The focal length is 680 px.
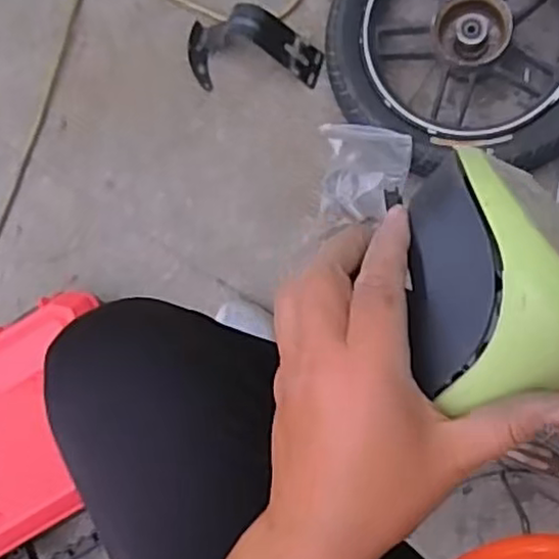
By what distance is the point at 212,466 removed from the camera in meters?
0.472

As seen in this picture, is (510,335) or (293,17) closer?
(510,335)

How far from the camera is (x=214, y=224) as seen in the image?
970mm

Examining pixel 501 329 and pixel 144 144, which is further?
pixel 144 144

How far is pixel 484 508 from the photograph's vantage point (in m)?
0.781

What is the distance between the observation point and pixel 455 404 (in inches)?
11.07

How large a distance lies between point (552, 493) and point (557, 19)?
60.1 cm

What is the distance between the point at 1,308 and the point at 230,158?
0.380 m

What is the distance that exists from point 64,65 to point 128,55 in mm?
94

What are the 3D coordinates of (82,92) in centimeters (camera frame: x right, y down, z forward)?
(-26.5, -25.5, 105.0)

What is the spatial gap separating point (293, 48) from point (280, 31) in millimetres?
28

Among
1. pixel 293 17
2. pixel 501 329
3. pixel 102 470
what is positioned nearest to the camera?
pixel 501 329

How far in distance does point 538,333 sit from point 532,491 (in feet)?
1.939

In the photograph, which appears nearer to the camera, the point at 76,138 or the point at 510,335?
the point at 510,335

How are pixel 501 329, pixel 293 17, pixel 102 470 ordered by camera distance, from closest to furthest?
1. pixel 501 329
2. pixel 102 470
3. pixel 293 17

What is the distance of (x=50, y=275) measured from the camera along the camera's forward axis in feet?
3.349

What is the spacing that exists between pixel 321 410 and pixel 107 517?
8.70 inches

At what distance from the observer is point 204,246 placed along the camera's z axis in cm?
96.7

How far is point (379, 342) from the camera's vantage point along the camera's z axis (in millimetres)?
270

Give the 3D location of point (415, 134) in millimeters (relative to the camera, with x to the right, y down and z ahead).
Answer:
(168, -172, 829)

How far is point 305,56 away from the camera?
3.071ft

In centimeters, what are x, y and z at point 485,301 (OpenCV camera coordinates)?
(8.6, 1.0, 27.2)

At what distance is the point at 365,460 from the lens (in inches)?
10.63
